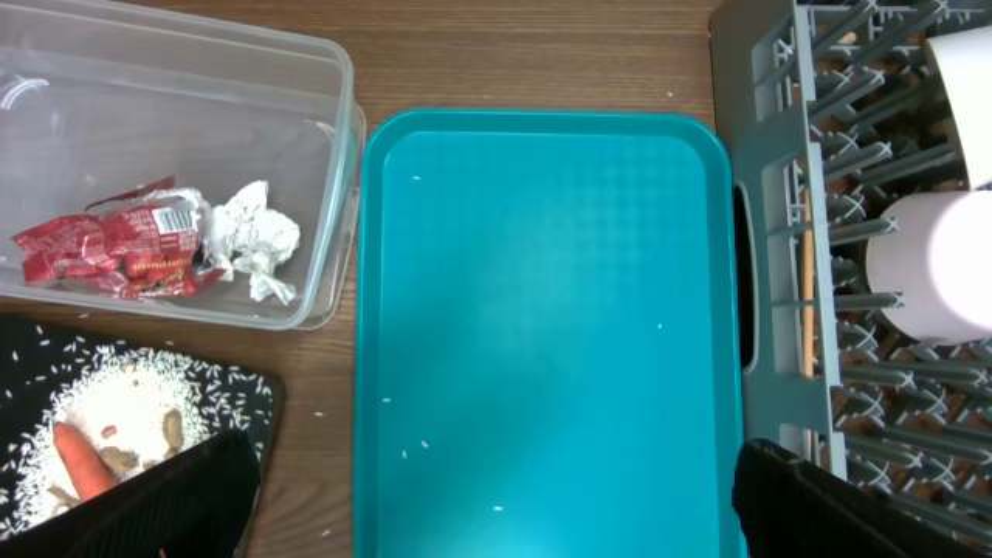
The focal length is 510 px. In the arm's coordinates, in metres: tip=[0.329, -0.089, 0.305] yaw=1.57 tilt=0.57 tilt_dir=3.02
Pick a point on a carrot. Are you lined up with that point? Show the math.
Carrot: pixel (78, 458)
Where the gripper would land: (464, 364)
Offset right in the image ≈ -0.278 m
Offset up in the image ≈ -0.069 m
Image right, in the arm's axes = (cos(yaw), sin(yaw)) = (cos(1.57), sin(1.57)) = (0.001, 1.000)
Image up, in the arm's axes = (-sin(yaw), cos(yaw)) = (-1.000, 0.001)
Move = offset right · image right + offset up · image up = -0.278 · (0.001, 1.000) + (-0.069) · (-1.000, 0.001) = (0.069, -0.278) m
Target = tip + move = (0.329, -0.089) + (0.069, -0.278) = (0.398, -0.367) m
Distance to move = √(0.069² + (-0.278)²) = 0.286 m
Lined up (within 0.02 m)? 0.286 ≥ 0.02, so no
